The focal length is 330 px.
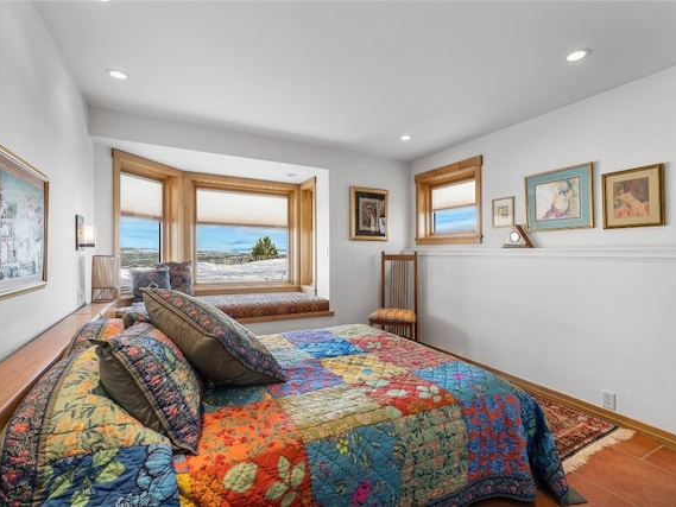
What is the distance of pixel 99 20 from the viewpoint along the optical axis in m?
1.80

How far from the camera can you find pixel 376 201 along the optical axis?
169 inches

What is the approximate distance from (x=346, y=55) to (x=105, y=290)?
2613 mm

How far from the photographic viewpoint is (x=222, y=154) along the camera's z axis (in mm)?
3397

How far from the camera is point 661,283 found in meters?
2.25

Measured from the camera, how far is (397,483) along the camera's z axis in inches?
48.1

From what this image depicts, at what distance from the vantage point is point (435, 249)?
13.4 feet

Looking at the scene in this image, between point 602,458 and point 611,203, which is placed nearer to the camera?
point 602,458

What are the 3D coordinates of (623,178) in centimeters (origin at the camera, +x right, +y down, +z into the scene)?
(210, -55, 243)

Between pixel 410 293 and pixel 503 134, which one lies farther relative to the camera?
pixel 410 293

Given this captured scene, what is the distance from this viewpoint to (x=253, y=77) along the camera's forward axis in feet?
7.78

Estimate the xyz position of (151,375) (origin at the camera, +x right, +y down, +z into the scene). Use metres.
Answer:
(-0.61, 0.40, 1.07)

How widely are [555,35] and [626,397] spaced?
8.21ft

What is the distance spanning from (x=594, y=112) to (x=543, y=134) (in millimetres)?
404

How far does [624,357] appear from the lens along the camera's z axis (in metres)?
2.42

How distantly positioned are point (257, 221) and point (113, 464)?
13.0 ft

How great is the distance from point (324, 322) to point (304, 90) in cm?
257

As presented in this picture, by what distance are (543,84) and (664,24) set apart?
2.31ft

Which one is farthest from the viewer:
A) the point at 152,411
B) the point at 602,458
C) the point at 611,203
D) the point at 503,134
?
the point at 503,134

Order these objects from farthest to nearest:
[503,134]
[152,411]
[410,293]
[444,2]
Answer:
[410,293] → [503,134] → [444,2] → [152,411]

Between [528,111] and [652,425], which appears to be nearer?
[652,425]

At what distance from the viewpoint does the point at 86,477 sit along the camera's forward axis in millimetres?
823

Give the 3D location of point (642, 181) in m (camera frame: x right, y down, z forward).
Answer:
(2.15, -0.51, 2.33)
